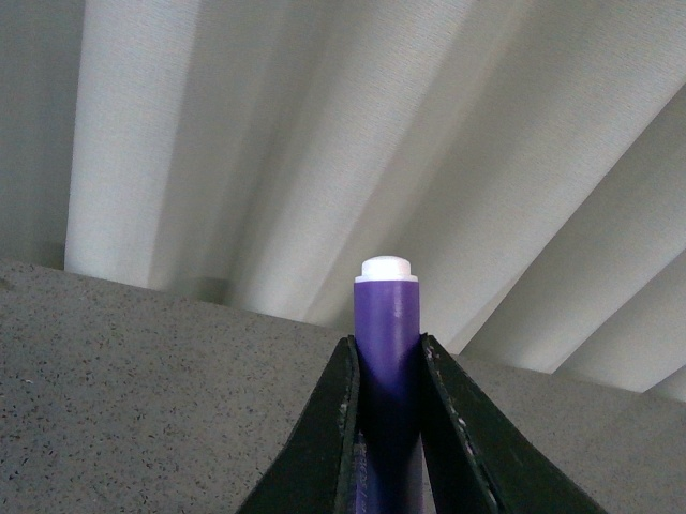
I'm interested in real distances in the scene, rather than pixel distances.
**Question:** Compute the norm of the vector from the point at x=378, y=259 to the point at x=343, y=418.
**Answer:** I'd say 3.8 cm.

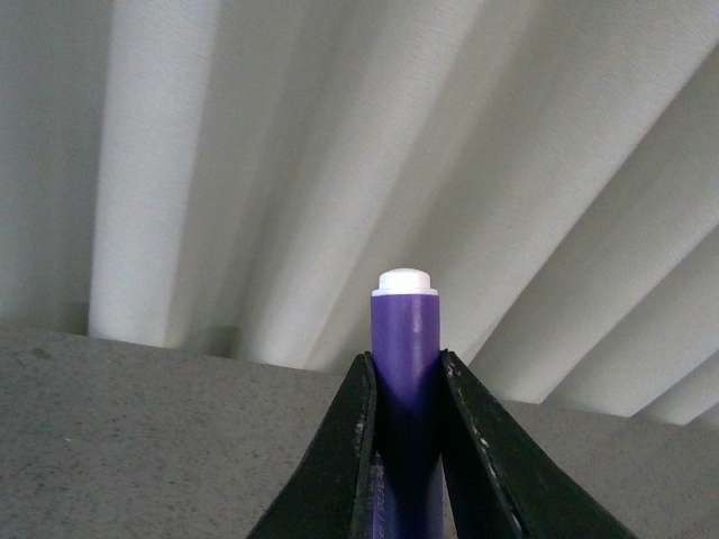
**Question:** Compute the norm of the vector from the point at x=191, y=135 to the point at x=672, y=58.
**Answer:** I'd say 33.3 cm.

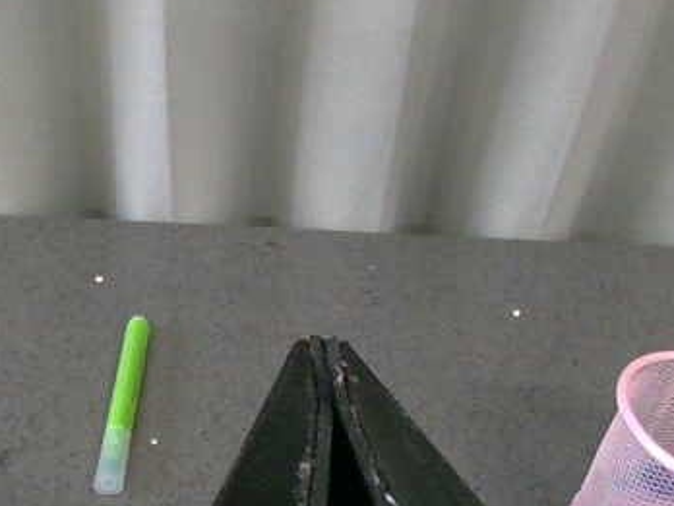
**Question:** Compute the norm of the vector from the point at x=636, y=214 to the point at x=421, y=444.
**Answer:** I'd say 69.5 cm.

